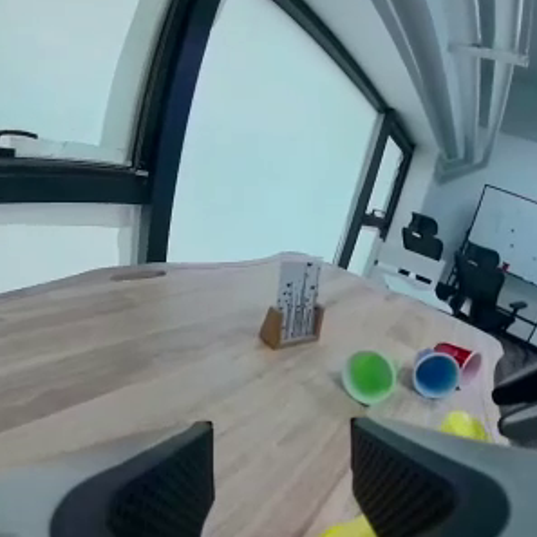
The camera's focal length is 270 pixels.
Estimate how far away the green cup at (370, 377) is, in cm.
35.7
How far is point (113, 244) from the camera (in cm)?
78.2
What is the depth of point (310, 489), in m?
0.21
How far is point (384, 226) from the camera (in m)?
2.72
